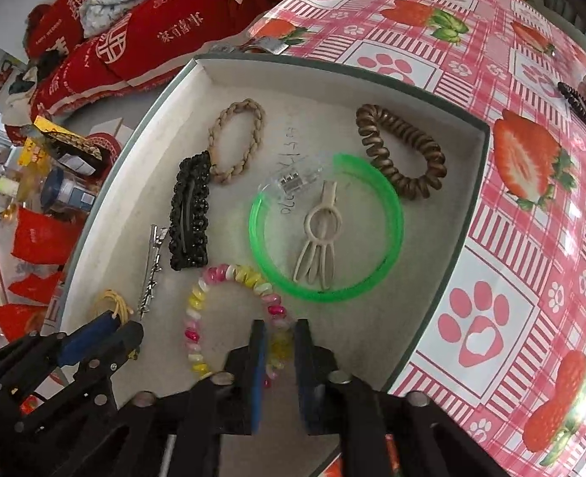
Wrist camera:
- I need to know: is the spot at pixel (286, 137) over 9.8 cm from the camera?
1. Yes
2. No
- 1.
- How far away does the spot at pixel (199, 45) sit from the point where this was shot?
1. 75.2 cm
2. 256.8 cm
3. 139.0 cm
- 1.
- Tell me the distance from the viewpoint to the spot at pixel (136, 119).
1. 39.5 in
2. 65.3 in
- 1.
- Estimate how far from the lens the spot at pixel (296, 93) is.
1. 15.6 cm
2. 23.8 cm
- 1.
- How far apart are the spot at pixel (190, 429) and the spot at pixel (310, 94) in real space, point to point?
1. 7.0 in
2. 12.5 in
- 1.
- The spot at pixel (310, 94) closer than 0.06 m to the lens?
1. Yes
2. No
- 2.
